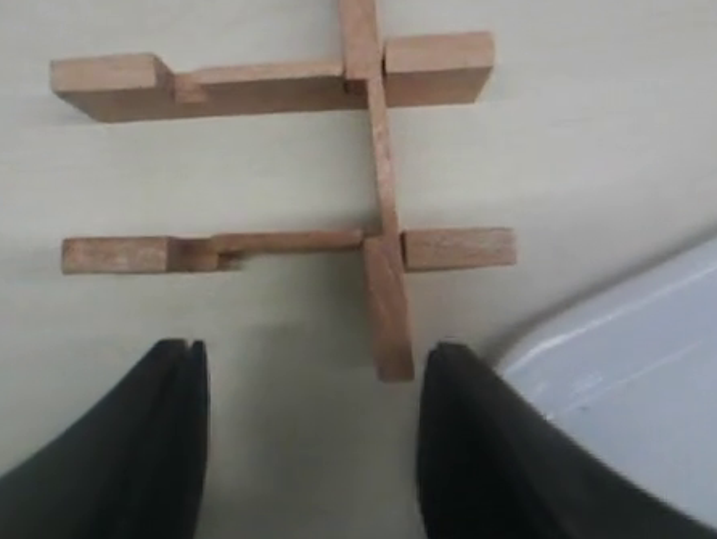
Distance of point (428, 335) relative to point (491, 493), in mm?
67 millimeters.

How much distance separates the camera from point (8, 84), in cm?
15.4 centimeters.

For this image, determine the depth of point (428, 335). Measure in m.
0.151 meters.

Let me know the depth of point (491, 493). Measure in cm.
8.5 centimeters.

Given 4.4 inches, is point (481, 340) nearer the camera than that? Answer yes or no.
No.

